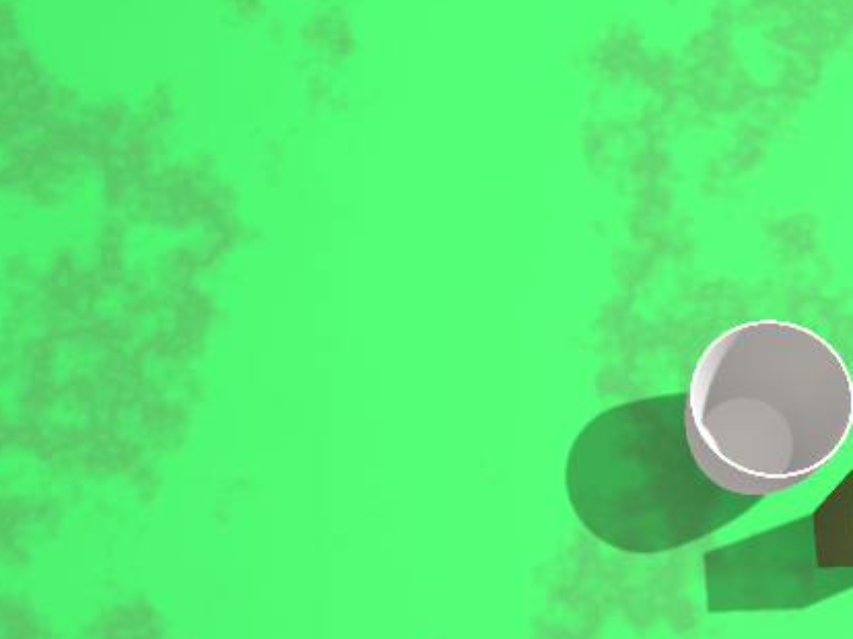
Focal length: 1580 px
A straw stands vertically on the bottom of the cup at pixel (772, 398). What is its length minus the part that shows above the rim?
3.0 inches
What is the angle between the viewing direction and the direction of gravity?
20°
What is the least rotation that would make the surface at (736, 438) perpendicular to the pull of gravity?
0°
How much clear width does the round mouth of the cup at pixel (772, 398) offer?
2.8 inches
